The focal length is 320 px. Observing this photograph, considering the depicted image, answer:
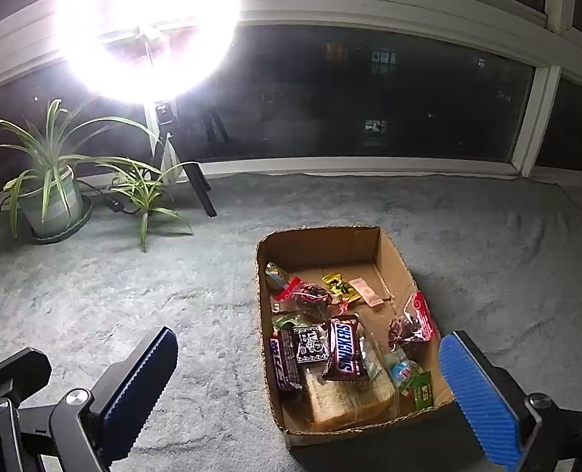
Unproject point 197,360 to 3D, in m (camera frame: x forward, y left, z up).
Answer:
(0.336, 0.107, -0.141)

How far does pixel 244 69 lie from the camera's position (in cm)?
55.9

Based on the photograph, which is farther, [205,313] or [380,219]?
[380,219]

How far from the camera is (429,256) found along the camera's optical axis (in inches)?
18.49

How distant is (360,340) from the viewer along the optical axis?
31.2 cm

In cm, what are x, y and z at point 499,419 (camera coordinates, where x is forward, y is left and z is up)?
(6.1, -5.5, -4.9)

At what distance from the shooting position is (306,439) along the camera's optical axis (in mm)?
229

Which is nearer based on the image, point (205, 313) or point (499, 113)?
point (205, 313)

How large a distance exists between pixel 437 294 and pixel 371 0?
496 millimetres

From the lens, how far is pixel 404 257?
46.8 cm

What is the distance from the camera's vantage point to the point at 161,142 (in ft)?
1.547

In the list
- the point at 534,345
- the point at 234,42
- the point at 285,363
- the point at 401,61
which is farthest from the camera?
the point at 401,61

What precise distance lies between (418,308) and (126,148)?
643 millimetres

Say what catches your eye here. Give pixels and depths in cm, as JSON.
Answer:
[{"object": "shallow brown cardboard snack box", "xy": [401, 265], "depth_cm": 37.0}, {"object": "grey carpet", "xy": [539, 276], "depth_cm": 42.4}]

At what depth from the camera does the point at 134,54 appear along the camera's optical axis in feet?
1.219

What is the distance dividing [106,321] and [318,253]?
1.015 ft

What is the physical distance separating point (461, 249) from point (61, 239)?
0.720m

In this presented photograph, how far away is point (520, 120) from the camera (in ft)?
2.129
